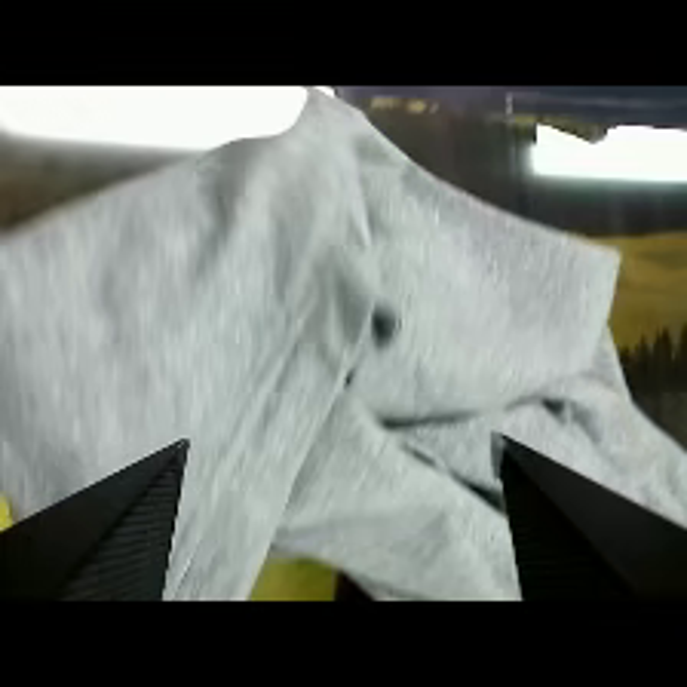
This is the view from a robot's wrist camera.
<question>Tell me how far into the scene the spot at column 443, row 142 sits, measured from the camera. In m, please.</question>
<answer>0.409m</answer>
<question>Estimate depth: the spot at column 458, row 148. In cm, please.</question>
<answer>41.3cm</answer>
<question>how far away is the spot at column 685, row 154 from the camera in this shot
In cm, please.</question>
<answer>47.4cm</answer>
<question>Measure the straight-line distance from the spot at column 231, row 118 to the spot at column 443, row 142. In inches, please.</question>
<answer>4.8in</answer>
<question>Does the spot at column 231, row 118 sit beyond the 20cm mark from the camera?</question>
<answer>Yes</answer>
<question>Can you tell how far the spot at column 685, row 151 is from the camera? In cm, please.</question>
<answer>47.4cm</answer>
